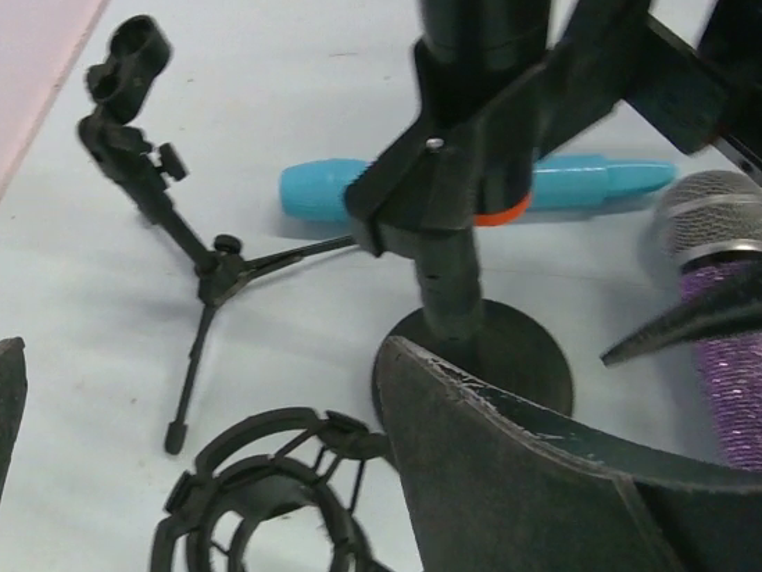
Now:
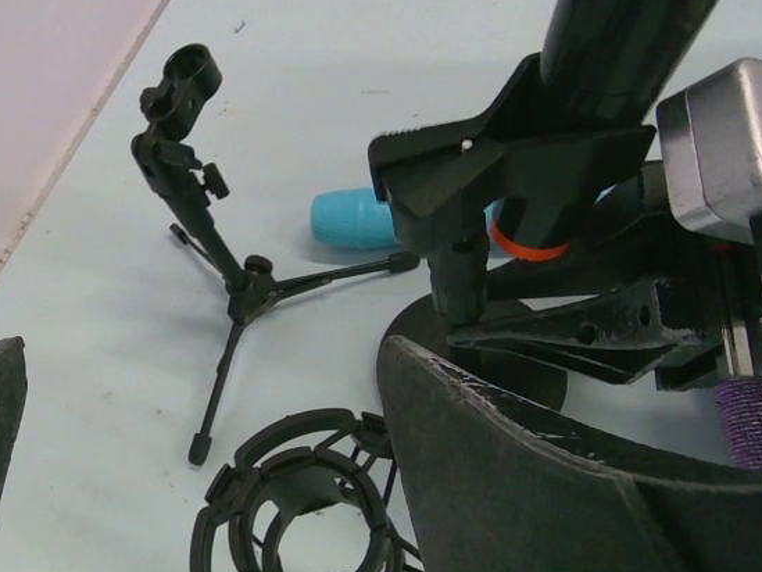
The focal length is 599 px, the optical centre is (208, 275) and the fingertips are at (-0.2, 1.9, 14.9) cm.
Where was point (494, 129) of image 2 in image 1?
[443, 119]
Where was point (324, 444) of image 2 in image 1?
[283, 451]
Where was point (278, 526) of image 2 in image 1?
[242, 534]
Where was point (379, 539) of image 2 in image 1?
[342, 554]
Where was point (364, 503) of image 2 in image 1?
[325, 515]
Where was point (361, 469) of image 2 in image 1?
[321, 479]
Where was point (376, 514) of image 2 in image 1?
[338, 528]
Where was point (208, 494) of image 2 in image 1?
[169, 503]
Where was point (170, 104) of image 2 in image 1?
[116, 83]
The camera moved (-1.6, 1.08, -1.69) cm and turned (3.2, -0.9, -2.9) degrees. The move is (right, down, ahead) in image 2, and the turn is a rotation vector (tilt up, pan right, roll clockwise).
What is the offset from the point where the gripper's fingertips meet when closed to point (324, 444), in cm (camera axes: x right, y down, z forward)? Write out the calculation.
In image 1: (283, 451)
Lens distortion: small
Corrected for the turn = (283, 451) rotated by (-3.2, 0.9, 2.9) degrees = (284, 492)
Disparity in y = 492 - 444 = 48 px
Pixels from centre = 492 - 275 = 217 px
Depth = (focal length * move down - pixels from centre * move ahead) / disparity = (599 * 1.08 - 217 * (-1.69)) / 48 = (646.92 - (-366.73)) / 48 = 1013.65 / 48 = 21.1 cm
Right of the camera = (x - centre x) * depth / focal length = (324 - 208) * 21.1 / 599 = 4.1 cm
Down from the camera = (y - centre y) * depth / focal length = (444 - 275) * 21.1 / 599 = 6.0 cm
Offset = (right, down, depth) - fingertips = (4.1, 6.0, 21.1) - (-0.2, 1.9, 14.9) = (4.3, 4.1, 6.2) cm
Would closing now pinch that exact spot? no
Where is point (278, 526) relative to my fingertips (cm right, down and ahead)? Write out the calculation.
In image 1: (242, 534)
Lens distortion: small
Corrected for the turn = (242, 534) rotated by (-3.2, 0.9, 2.9) degrees = (238, 577)
Disparity in y = 577 - 526 = 51 px
Pixels from centre = 577 - 275 = 302 px
Depth = (focal length * move down - pixels from centre * move ahead) / disparity = (599 * 1.08 - 302 * (-1.69)) / 51 = (646.92 - (-510.38)) / 51 = 1157.3 / 51 = 22.7 cm
Right of the camera = (x - centre x) * depth / focal length = (278 - 208) * 22.7 / 599 = 2.7 cm
Down from the camera = (y - centre y) * depth / focal length = (526 - 275) * 22.7 / 599 = 9.5 cm
Offset = (right, down, depth) - fingertips = (2.7, 9.5, 22.7) - (-0.2, 1.9, 14.9) = (2.9, 7.6, 7.8) cm
Would closing now pinch that exact spot? no
